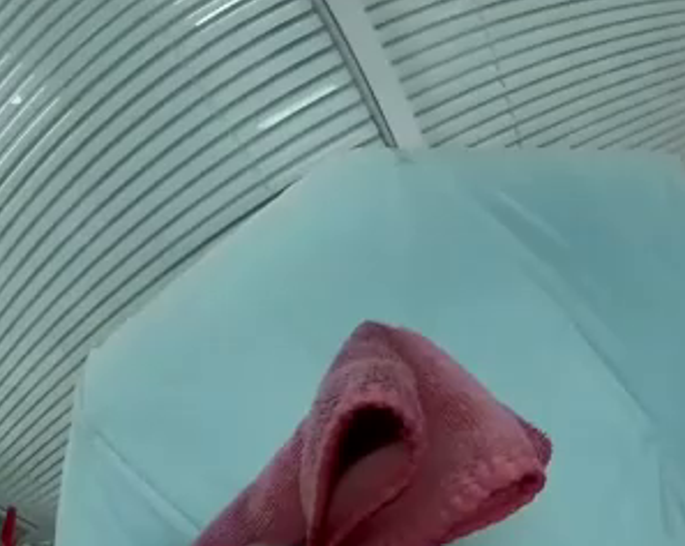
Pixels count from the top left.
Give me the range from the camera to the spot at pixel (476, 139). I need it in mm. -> 460
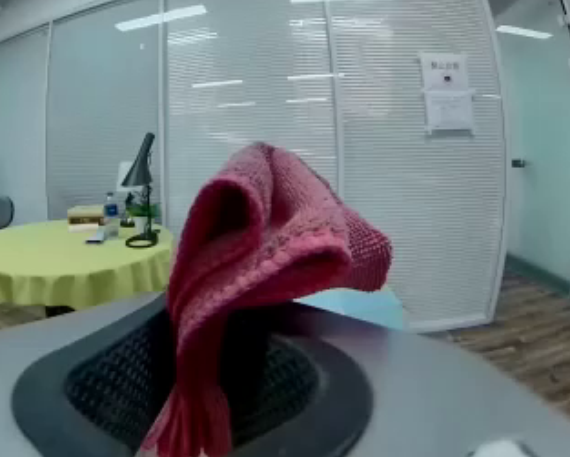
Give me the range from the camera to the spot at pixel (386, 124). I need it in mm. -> 1636
